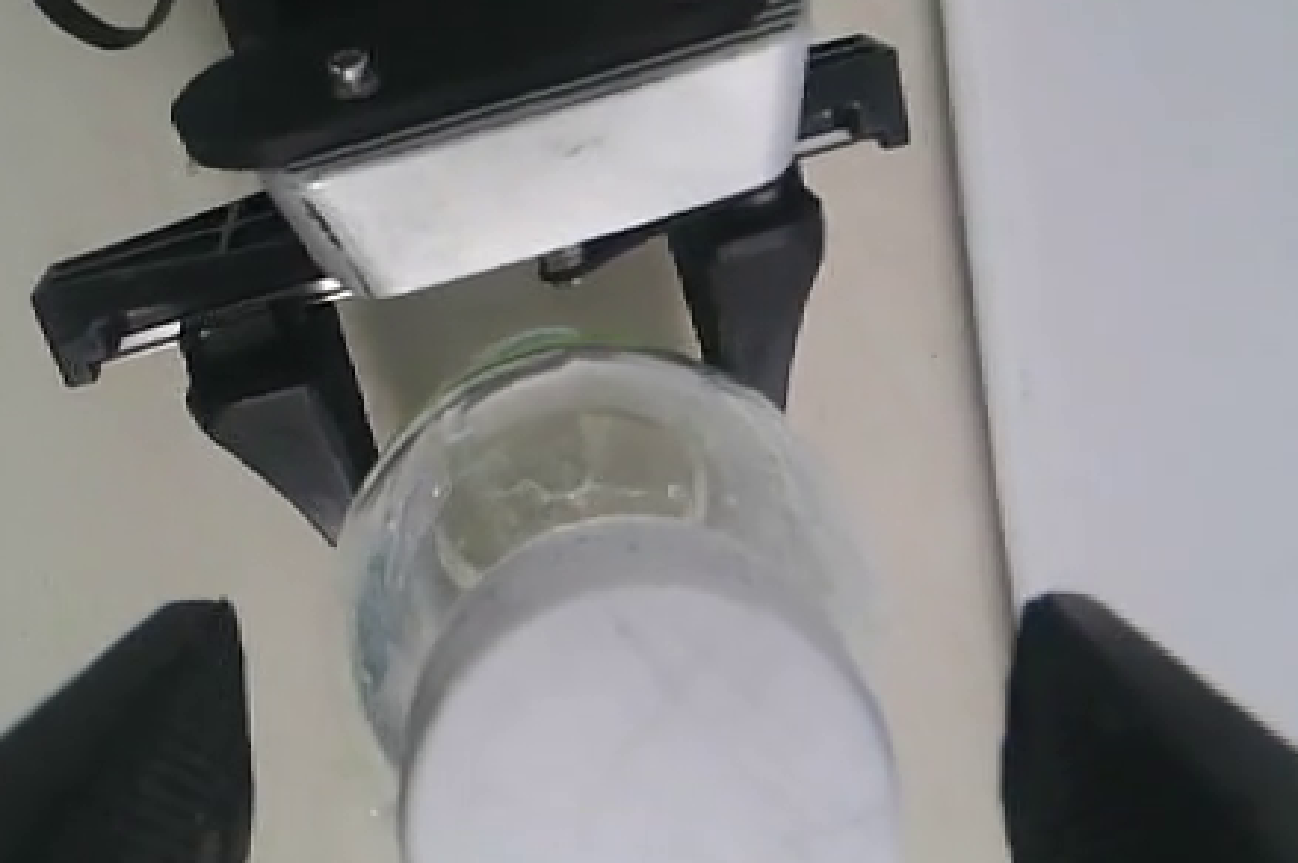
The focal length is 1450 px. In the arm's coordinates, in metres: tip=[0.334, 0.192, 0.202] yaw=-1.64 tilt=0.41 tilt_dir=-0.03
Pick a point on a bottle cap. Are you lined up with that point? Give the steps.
Bottle cap: at (651, 834)
Where the gripper would land: (636, 711)
Error right in the picture ≈ 0.001 m
Error up in the picture ≈ -0.007 m
Picture right, in the arm's axes = (cos(yaw), sin(yaw)) = (cos(-1.64), sin(-1.64)) = (-0.069, -0.998)
Picture up, in the arm's axes = (-sin(yaw), cos(yaw)) = (0.998, -0.069)
Move = error right × picture right + error up × picture up = 0.001 × (-0.069, -0.998) + (-0.007) × (0.998, -0.069) = (-0.007, -0.001) m
Target = tip + move = (0.334, 0.192) + (-0.007, -0.001) = (0.327, 0.191) m
Distance to move = √((-0.007)² + (-0.001)²) = 0.007 m
Lined up (within 0.02 m)? 0.007 < 0.02, so yes
